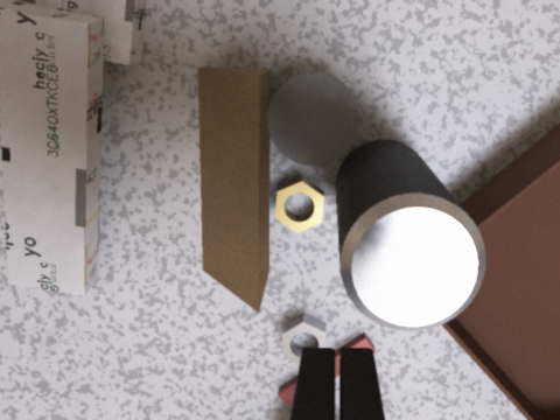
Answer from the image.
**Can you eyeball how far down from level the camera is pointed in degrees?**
74°

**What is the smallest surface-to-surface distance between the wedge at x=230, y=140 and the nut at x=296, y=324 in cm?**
3.2 centimeters

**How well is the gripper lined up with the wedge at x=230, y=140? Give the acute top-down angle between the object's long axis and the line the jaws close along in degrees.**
88°

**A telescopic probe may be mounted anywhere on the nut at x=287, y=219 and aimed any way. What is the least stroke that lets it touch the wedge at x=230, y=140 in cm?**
0.4 centimeters

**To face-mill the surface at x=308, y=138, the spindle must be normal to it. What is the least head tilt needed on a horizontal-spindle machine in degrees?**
90°

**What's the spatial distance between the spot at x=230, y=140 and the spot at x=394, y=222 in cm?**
12.6 centimeters

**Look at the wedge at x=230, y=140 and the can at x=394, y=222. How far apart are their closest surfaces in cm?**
3.7 centimeters

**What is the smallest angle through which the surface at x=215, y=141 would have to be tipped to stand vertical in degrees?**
34°

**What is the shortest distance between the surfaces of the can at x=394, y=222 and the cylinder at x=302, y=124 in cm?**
0.5 centimeters

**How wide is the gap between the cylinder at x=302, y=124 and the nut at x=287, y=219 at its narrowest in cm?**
1.2 centimeters

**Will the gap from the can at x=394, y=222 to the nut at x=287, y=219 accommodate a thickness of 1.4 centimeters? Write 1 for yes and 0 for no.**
0

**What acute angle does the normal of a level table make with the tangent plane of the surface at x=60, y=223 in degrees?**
81°

